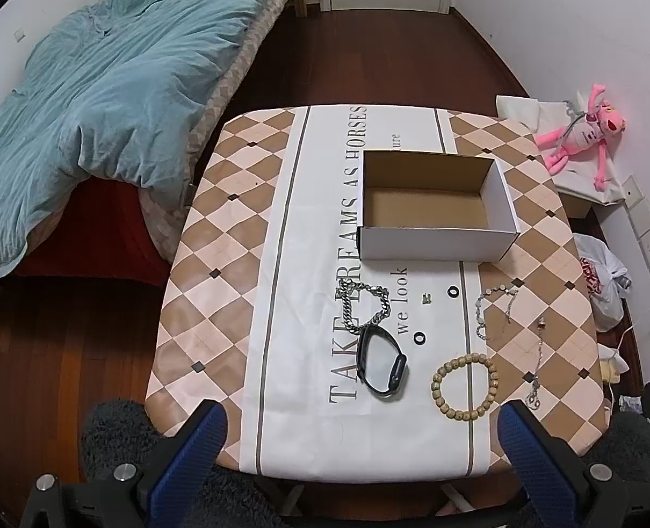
From where the picture was taken, point column 487, row 57 is about 57.5 inches away.
The camera is separated from point column 570, row 469 by 2.1 inches.
Seen from the camera, point column 597, row 145 lies at a depth of 27.6 inches.
Point column 398, row 393 has a depth from the camera of 12.5 inches.
For point column 431, row 312 versus point column 219, row 66, the deeper object is point column 219, row 66.
In the real scene, point column 597, row 145 and point column 487, row 57 are separated by 44.6 inches, point to point.
